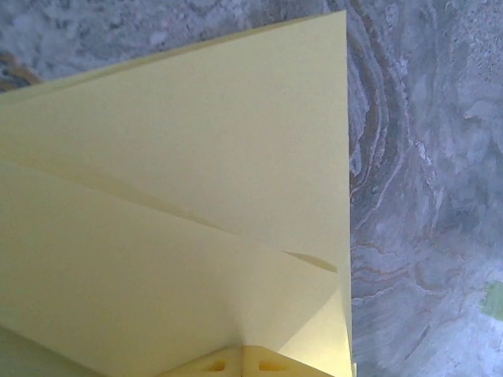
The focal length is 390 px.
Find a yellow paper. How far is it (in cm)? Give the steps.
Location: (129, 288)
Edge pixels: (76, 361), (128, 203)
Size in pixels = sqrt((128 - 76)^2 + (361 - 203)^2) = 166 px
Real size ≈ 2.8 cm
Depth = focal length * real size / size in pixels = 390 * 2.8 / 166 = 6.6 cm
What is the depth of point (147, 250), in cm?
6.7
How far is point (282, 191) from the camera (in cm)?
8.6
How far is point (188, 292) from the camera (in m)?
0.076
